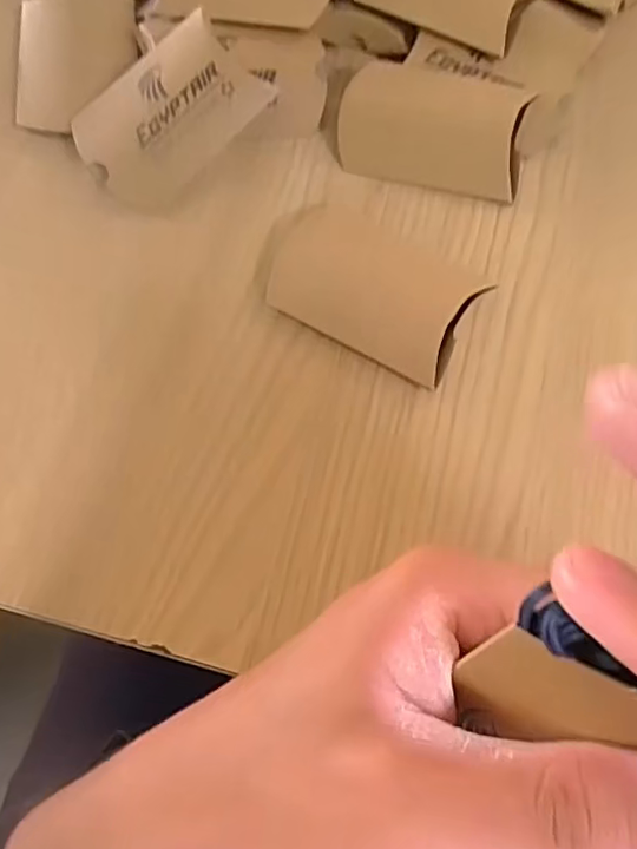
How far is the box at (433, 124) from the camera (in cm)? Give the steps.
Endpoints: (337, 113), (512, 147)
Real span ≈ 8.4 cm
Apparent span = √((512 − 337)² + (147 − 113)²) = 178 px
Focal length ≈ 670 px
Depth = focal length × real span / apparent span = 670 × 8.4 / 178 = 31.6 cm
